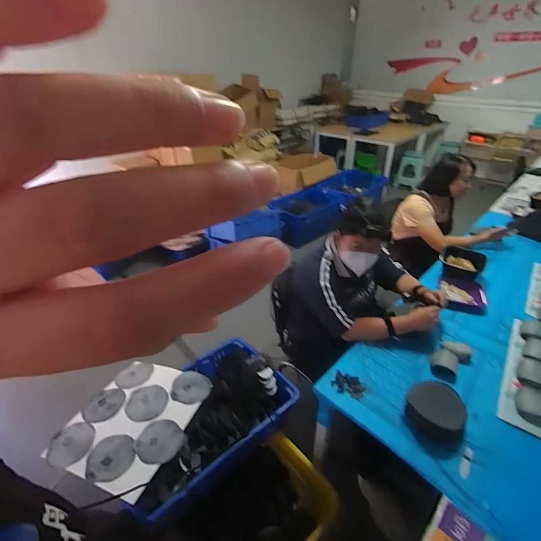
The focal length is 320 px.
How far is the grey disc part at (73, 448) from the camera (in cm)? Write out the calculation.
Edges: (47, 461), (94, 428)
Physical size ≈ 19.4 cm
Apparent size = √((94 − 47)² + (461 − 428)²) = 57 px
Depth = focal length × physical size ÷ apparent size = 320 × 19.4 ÷ 57 = 108.9 cm
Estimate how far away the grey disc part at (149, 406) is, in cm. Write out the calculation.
Edges: (126, 403), (167, 403)
Physical size ≈ 15.3 cm
Apparent size = 167 − 126 = 41 px
Depth = focal length × physical size ÷ apparent size = 320 × 15.3 ÷ 41 = 119.4 cm
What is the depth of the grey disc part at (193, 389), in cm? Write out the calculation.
Edges: (171, 387), (211, 387)
Physical size ≈ 15.7 cm
Apparent size = 211 − 171 = 40 px
Depth = focal length × physical size ÷ apparent size = 320 × 15.7 ÷ 40 = 125.6 cm
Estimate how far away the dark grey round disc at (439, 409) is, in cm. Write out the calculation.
Edges: (436, 380), (436, 442)
Physical size ≈ 17.6 cm
Apparent size = 442 − 380 = 62 px
Depth = focal length × physical size ÷ apparent size = 320 × 17.6 ÷ 62 = 90.8 cm
